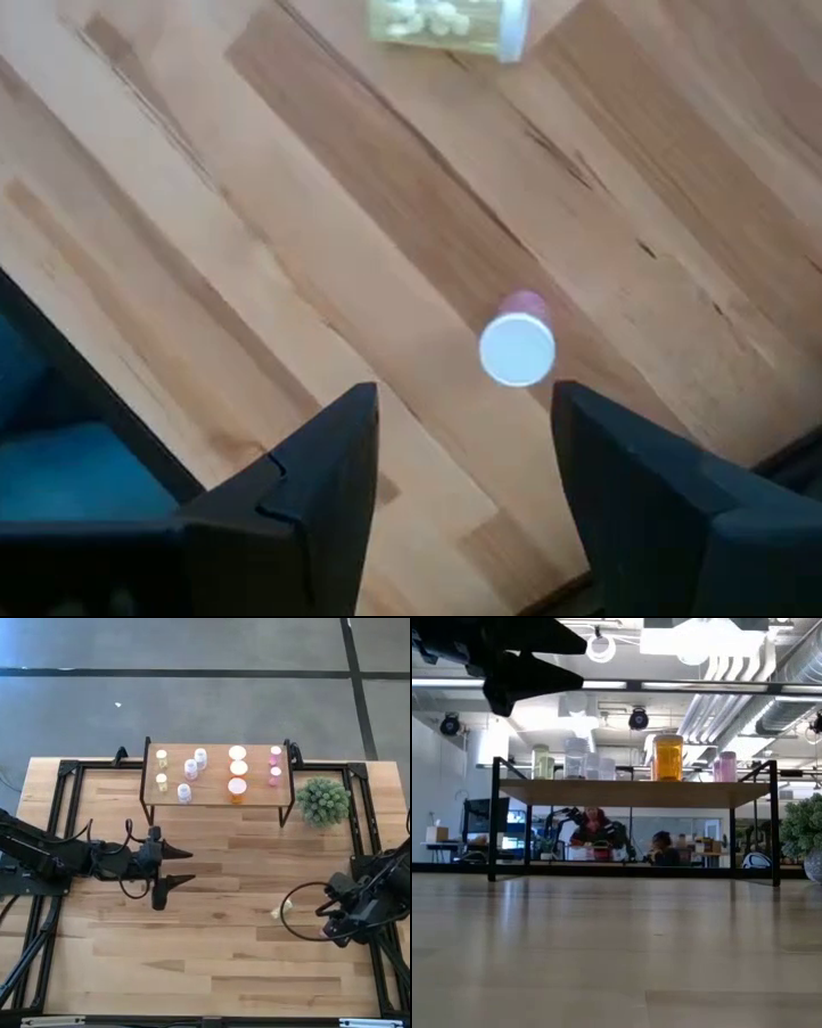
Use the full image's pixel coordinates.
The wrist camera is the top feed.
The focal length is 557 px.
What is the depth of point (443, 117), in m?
0.24
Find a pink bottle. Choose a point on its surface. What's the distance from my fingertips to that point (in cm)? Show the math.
Where the fingertips would meet: at (475, 401), depth ~ 10.9 cm
Pink bottle: at (516, 347), depth ~ 20.0 cm
Ahead = object depth - fingertip depth = 20.0 - 10.9 = 9.1 cm
Right of the fingertips ~ 2.3 cm
Down from the fingertips ~ -0.4 cm
Straight-line distance = sqrt(ahead**2 + right**2 + down**2) = sqrt(9.1**2 + 2.3**2 + (-0.4)**2) = 9.4 cm
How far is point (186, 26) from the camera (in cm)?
25.9
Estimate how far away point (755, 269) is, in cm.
23.1
